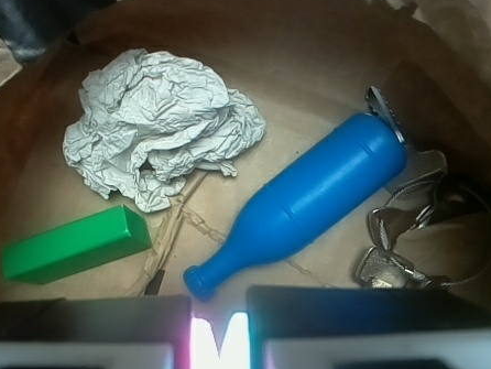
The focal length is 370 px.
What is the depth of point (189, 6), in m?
0.155
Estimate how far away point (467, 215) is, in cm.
16.4
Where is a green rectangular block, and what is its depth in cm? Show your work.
Pixel: (75, 246)
Opposite edges: (1, 272), (146, 223)
Apparent size = √((146 − 1)² + (272 − 223)²) = 153 px
Physical size ≈ 6.8 cm
Depth = focal length × physical size ÷ apparent size = 370 × 6.8 ÷ 153 = 16.4 cm
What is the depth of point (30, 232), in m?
0.191
